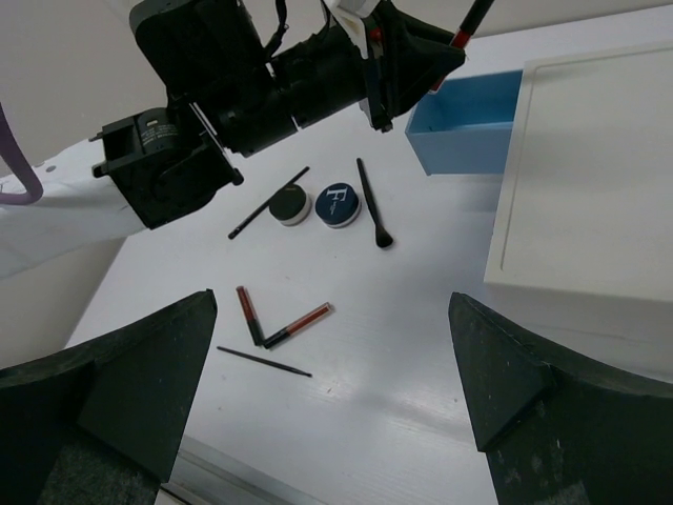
Depth comparison between the thin black pencil at (263, 361) and the black compact at (289, 204): which is farther? Use a full sentence.
=> Given the thin black pencil at (263, 361) and the black compact at (289, 204), the farther one from the lens is the black compact.
What distance separates the surface at (583, 302) from the surface at (362, 345)? Use a full sentence.
=> The estimated distance from the surface at (362, 345) to the surface at (583, 302) is 26.8 cm.
What's the camera depth reading for the blue-topped compact at (339, 204)? Use a full sentence.
=> The distance from the camera to the blue-topped compact at (339, 204) is 58.1 cm.
what is distance between the thin black pencil at (263, 361) and the surface at (414, 332)
Use a full sentence.
=> A string stretched from the thin black pencil at (263, 361) to the surface at (414, 332) would measure 20.5 cm.
Estimate the distance from the camera to the brush at (372, 202). Use a full sentence.
=> The range from the camera to the brush at (372, 202) is 58.1 cm.
Okay, how far behind the surface at (583, 302) does the surface at (584, 75) sit? Use a full sentence.
=> Seen from the camera, the surface at (584, 75) lies further off than the surface at (583, 302) by about 6.8 cm.
Give an estimate of the distance between the blue-topped compact at (339, 204) and the brush at (372, 202). Use a full sentence.
=> The blue-topped compact at (339, 204) and the brush at (372, 202) sit about 4.7 cm from each other.
